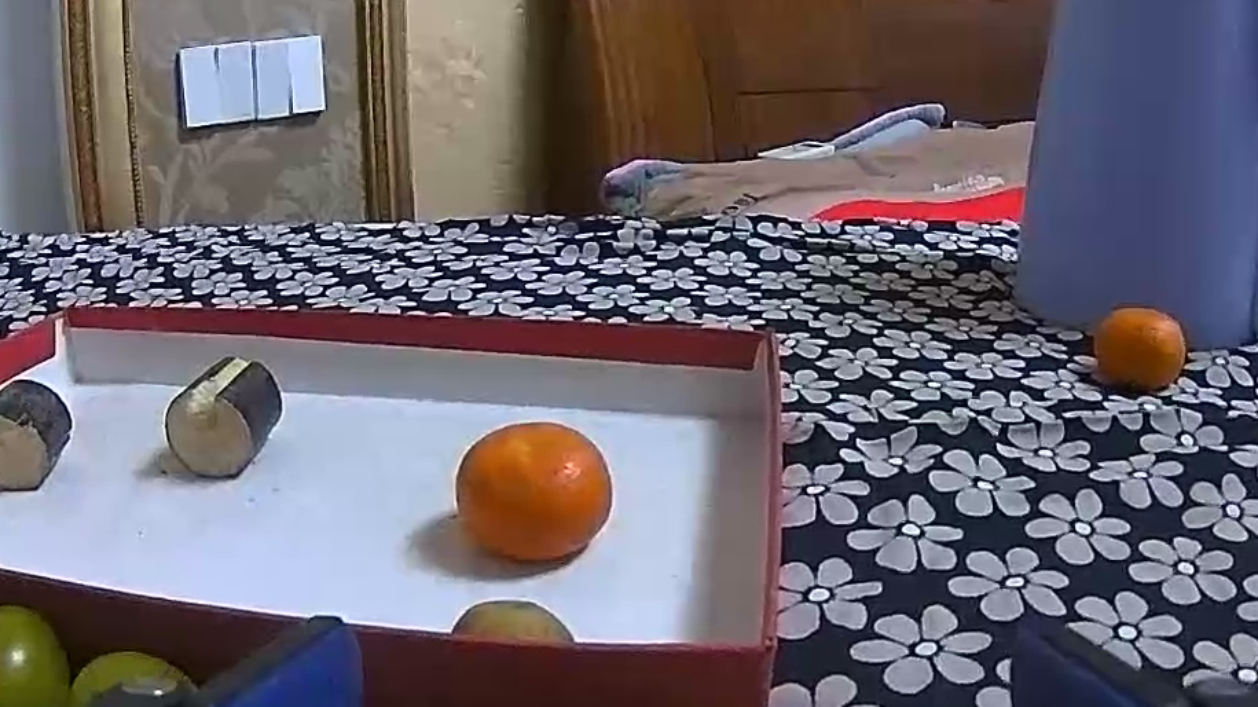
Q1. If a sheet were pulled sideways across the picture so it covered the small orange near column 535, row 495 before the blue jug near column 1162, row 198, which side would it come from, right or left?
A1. left

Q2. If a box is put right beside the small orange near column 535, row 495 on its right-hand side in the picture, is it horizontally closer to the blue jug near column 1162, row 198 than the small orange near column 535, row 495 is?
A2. yes

